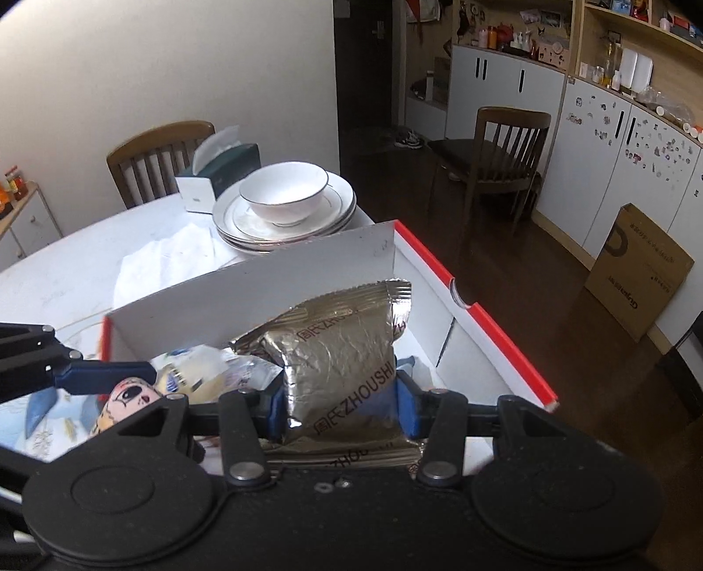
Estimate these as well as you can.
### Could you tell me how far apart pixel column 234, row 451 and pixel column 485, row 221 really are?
approx. 1971 mm

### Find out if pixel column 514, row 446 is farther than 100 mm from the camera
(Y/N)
N

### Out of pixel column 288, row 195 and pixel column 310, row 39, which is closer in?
pixel column 288, row 195

